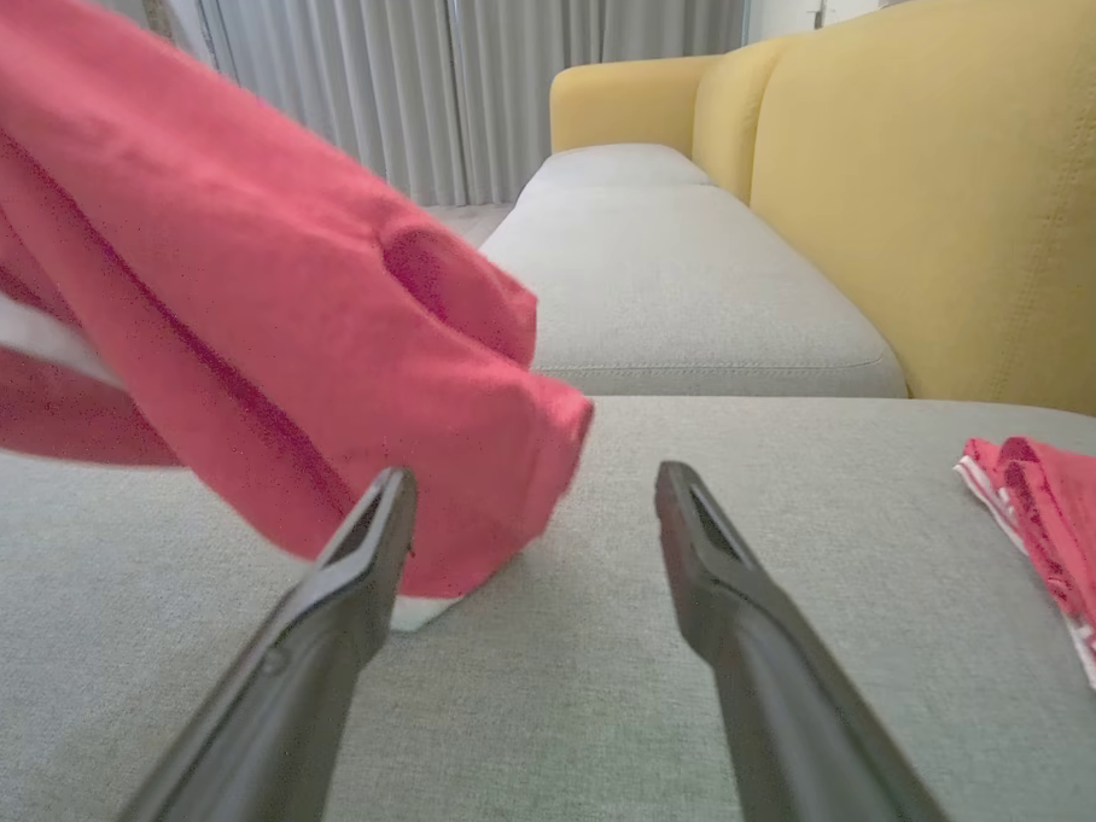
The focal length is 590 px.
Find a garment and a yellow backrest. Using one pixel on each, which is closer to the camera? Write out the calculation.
Garment: at (235, 290), depth ~ 19.2 cm
Yellow backrest: at (1020, 194), depth ~ 47.3 cm
Depths: 19.2 < 47.3
Closer: garment
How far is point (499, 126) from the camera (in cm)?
345.0
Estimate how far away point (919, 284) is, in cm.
61.2
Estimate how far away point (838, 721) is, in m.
0.060
